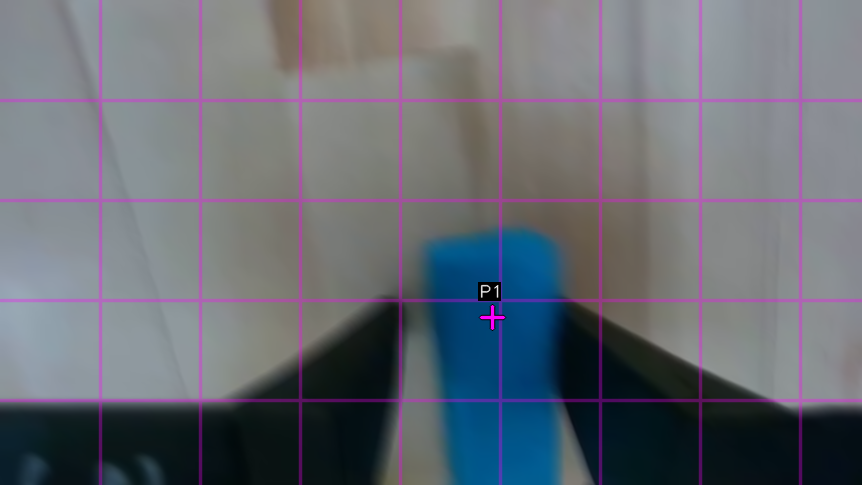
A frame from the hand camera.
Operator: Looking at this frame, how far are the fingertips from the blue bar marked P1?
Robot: 1.9 centimeters
